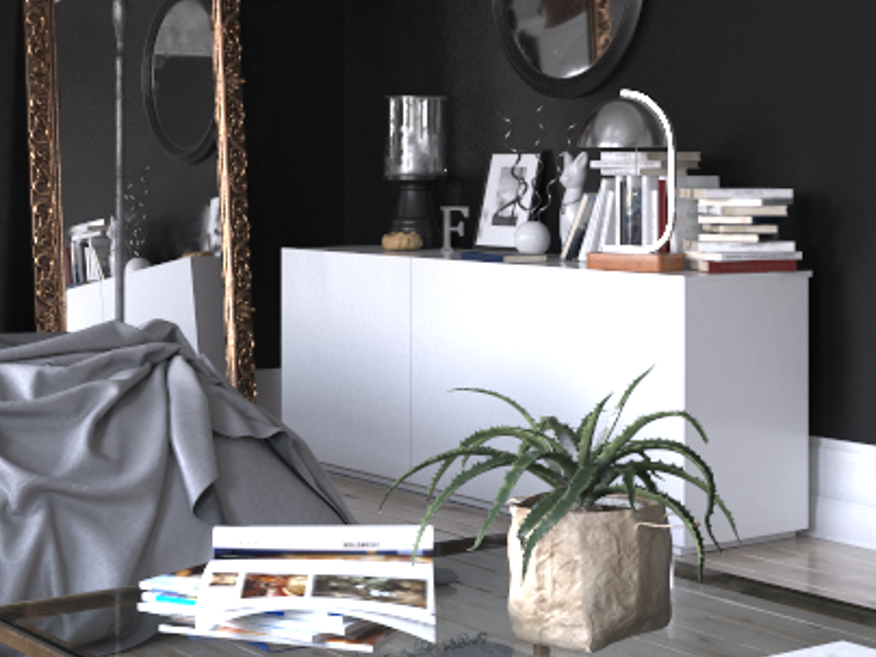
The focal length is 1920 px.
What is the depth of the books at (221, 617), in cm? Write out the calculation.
Edges: (137, 603), (340, 627)
True size ≈ 29.3 cm
Size in the image = √((340 − 137)² + (627 − 603)²) = 204 px
Depth = focal length × true size ÷ size in the image = 1920 × 29.3 ÷ 204 = 275.8 cm
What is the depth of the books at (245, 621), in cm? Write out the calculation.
Edges: (142, 611), (382, 628)
True size ≈ 34.2 cm
Size in the image = √((382 − 142)² + (628 − 611)²) = 241 px
Depth = focal length × true size ÷ size in the image = 1920 × 34.2 ÷ 241 = 272.5 cm
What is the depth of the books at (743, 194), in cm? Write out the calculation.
Edges: (678, 194), (794, 195)
True size ≈ 38.0 cm
Size in the image = √((794 − 678)² + (195 − 194)²) = 116 px
Depth = focal length × true size ÷ size in the image = 1920 × 38.0 ÷ 116 = 629.0 cm
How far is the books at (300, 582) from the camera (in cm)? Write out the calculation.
Edges: (202, 574), (435, 582)
True size ≈ 32.8 cm
Size in the image = √((435 − 202)² + (582 − 574)²) = 233 px
Depth = focal length × true size ÷ size in the image = 1920 × 32.8 ÷ 233 = 270.3 cm
